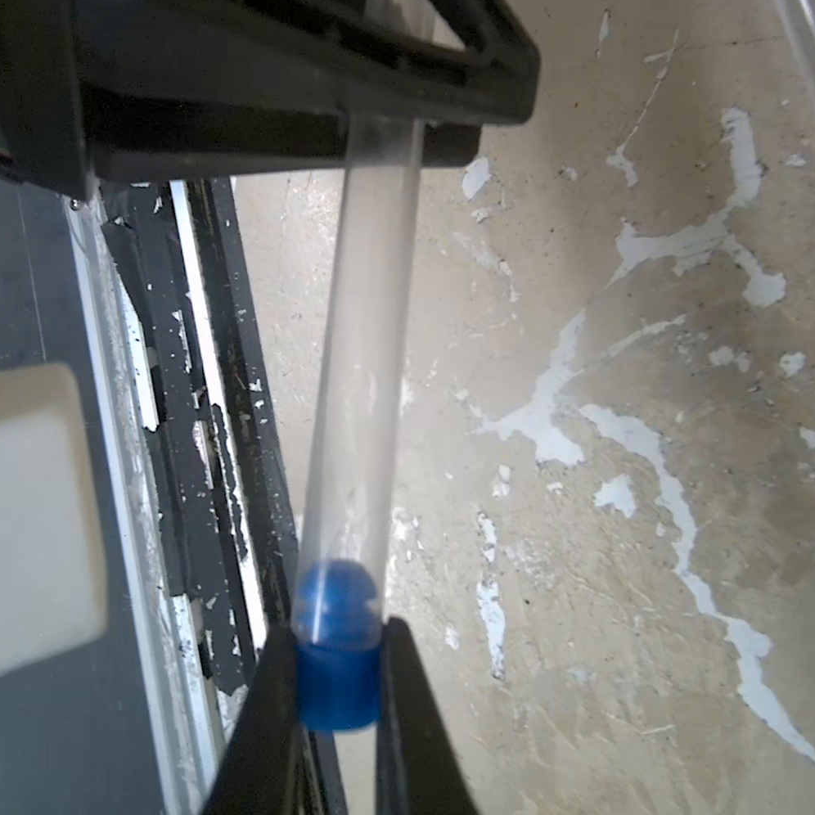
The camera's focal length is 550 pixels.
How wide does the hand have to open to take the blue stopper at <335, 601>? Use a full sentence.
The real-world width of the blue stopper at <335, 601> is close to 0.5 in.
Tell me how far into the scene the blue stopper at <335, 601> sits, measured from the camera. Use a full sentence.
The camera is separated from the blue stopper at <335, 601> by 3.4 in.
